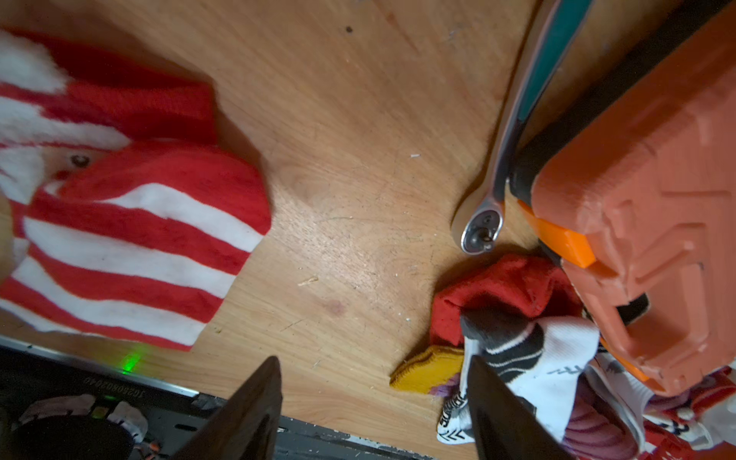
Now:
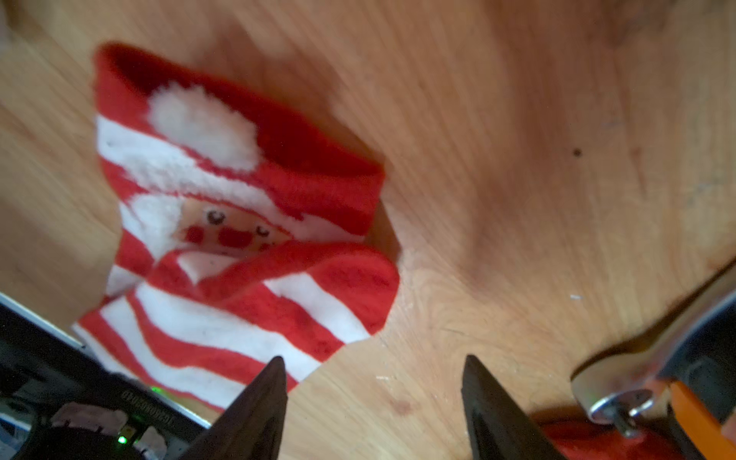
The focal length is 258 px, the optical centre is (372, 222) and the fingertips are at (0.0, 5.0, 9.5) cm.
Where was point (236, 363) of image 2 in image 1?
[154, 292]
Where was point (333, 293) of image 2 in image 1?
[211, 203]
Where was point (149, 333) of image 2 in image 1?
[54, 270]
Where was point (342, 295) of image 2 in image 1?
[219, 204]
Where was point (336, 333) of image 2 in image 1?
[236, 244]
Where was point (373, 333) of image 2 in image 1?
[264, 233]
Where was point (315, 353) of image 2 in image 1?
[225, 267]
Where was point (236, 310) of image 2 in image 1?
[130, 237]
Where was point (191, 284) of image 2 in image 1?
[68, 209]
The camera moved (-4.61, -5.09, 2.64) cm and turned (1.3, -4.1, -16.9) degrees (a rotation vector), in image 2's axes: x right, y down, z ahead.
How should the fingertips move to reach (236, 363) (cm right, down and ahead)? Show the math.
Match in image 1: (154, 292)
Lens distortion: small
With the camera's turn undone = (154, 292) rotated by (-1.3, 4.1, 16.9) degrees = (172, 234)
Disparity in y = 234 − 363 = -129 px
Pixels from centre = 234 − 222 = 12 px
Depth = (focal length × move down − pixels from centre × move ahead) ÷ disparity = (258 × (-5.09) − 12 × 2.64) ÷ (-129) = (-1313.22 − 31.68) ÷ (-129) = -1344.9 ÷ (-129) = 10.4 cm
Right of the camera ≈ -5.5 cm
Down from the camera ≈ 5.3 cm
From the fingertips = (right, down, depth) − fingertips = (-5.5, 5.3, 10.4) − (0.0, 5.0, 9.5) = (-5.5, 0.3, 0.9) cm
If I closed now, would that point be between the fingertips? no
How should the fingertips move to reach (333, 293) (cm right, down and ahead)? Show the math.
Match in image 1: (211, 203)
Lens distortion: small
With the camera's turn undone = (211, 203) rotated by (-1.3, 4.1, 16.9) degrees = (247, 168)
Disparity in y = 168 − 293 = -125 px
Pixels from centre = 168 − 222 = -54 px
Depth = (focal length × move down − pixels from centre × move ahead) ÷ disparity = (258 × (-5.09) − (-54) × 2.64) ÷ (-125) = (-1313.22 − (-142.56)) ÷ (-125) = -1170.66 ÷ (-125) = 9.4 cm
Right of the camera ≈ -1.4 cm
Down from the camera ≈ 2.4 cm
From the fingertips = (right, down, depth) − fingertips = (-1.4, 2.4, 9.4) − (0.0, 5.0, 9.5) = (-1.4, -2.6, -0.1) cm
If I closed now, would that point be between the fingertips? no
